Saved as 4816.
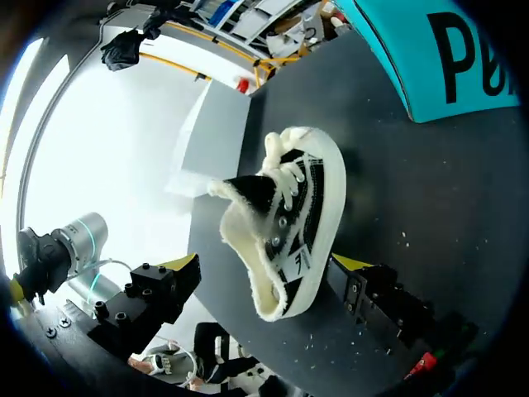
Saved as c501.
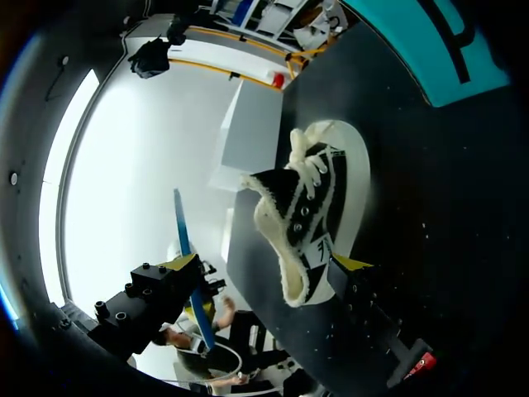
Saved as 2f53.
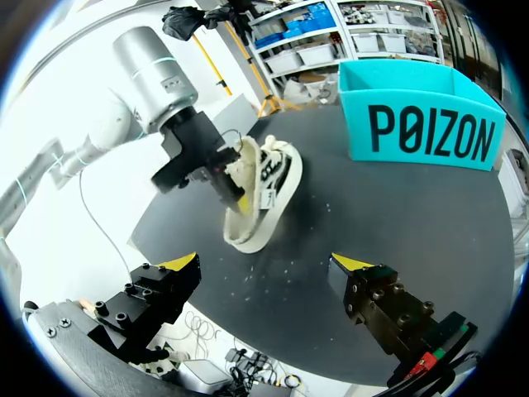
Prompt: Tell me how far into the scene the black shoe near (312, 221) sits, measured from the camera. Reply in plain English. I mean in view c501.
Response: The camera is separated from the black shoe near (312, 221) by 0.17 m.

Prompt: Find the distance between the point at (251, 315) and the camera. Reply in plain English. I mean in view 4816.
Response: The image puts the point at (251, 315) at a depth of 0.27 m.

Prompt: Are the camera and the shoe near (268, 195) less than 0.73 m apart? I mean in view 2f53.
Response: yes

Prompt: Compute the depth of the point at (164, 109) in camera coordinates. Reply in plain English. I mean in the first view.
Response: The range from the camera to the point at (164, 109) is 1.33 m.

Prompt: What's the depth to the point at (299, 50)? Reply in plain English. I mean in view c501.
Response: As far as I can tell, the point at (299, 50) is 1.68 m from the camera.

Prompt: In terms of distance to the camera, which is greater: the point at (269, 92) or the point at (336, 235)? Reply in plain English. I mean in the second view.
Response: Of the point at (269, 92) and the point at (336, 235), the one with the larger depth is the point at (269, 92).

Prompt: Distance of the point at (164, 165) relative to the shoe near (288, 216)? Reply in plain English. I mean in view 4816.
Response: The Euclidean distance from the shoe near (288, 216) to the point at (164, 165) measures 1.53 m.

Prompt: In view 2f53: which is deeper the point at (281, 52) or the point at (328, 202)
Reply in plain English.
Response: In terms of distance to the camera, between the point at (281, 52) and the point at (328, 202) the larger belongs to the point at (281, 52).

